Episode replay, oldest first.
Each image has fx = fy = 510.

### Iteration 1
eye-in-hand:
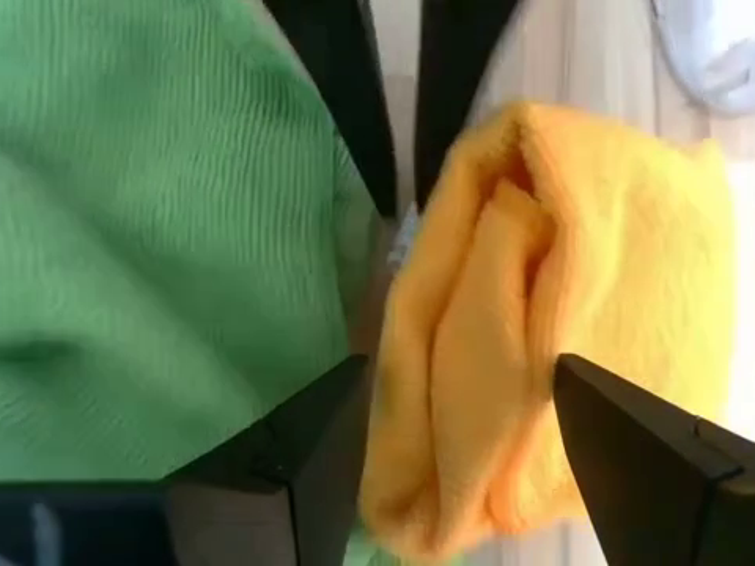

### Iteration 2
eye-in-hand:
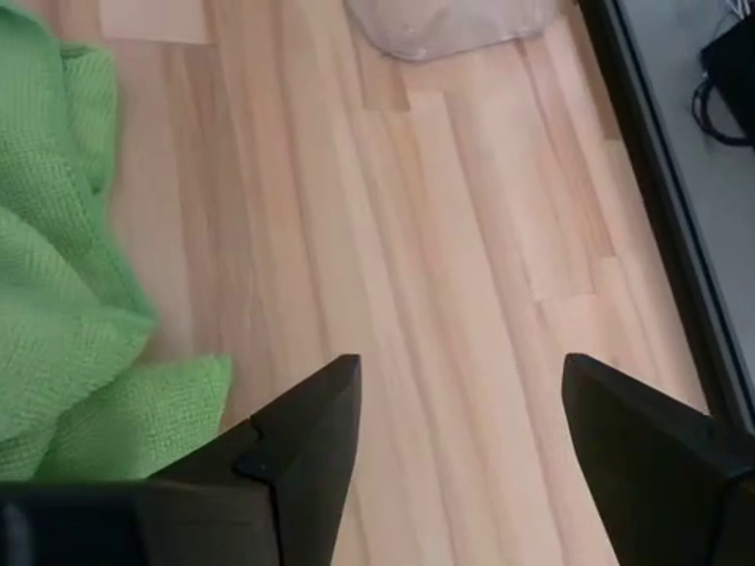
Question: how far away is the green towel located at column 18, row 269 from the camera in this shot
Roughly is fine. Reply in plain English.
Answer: Seen from the camera, the green towel located at column 18, row 269 lies at a depth of 15 centimeters.

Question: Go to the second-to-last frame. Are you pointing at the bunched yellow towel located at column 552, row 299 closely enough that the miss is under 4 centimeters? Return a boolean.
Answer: True

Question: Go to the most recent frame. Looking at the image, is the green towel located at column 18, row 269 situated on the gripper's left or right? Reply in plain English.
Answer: Relative to my fingers, the green towel located at column 18, row 269 is on my left.

